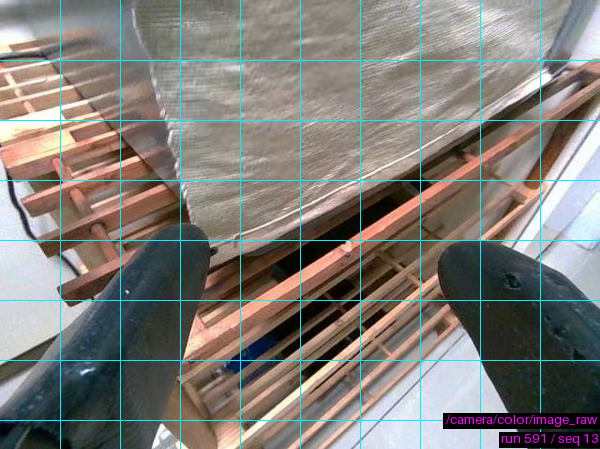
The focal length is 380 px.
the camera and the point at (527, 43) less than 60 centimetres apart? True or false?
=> True
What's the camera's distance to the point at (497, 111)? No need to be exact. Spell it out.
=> Twenty-eight centimetres
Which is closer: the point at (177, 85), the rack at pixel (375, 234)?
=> The point at (177, 85)
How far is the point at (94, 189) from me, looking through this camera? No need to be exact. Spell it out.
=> Twenty-six centimetres
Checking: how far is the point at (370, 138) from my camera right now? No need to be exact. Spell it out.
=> Nineteen centimetres
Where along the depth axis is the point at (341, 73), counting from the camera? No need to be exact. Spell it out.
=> Fifteen centimetres
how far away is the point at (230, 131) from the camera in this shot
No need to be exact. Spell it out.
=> Fourteen centimetres
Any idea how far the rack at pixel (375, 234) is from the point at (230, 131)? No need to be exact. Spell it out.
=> Twelve centimetres
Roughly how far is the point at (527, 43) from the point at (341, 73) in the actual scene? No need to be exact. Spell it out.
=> Seventeen centimetres
